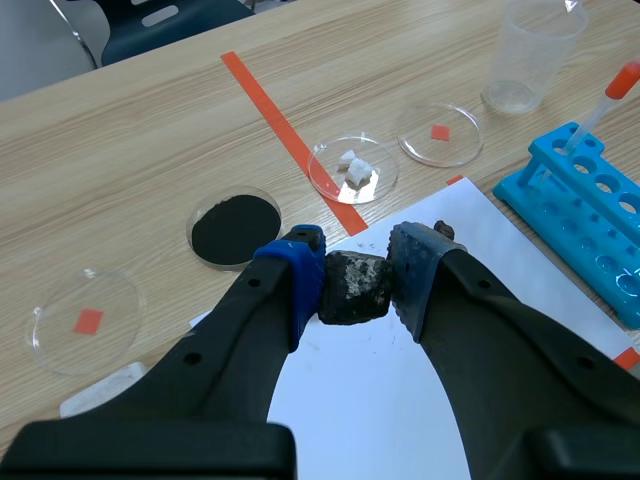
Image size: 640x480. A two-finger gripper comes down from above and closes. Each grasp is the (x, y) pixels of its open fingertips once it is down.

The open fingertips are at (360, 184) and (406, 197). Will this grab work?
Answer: No

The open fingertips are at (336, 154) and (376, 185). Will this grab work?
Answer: Yes

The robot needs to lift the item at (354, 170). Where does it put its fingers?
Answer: [[317, 173], [391, 166]]

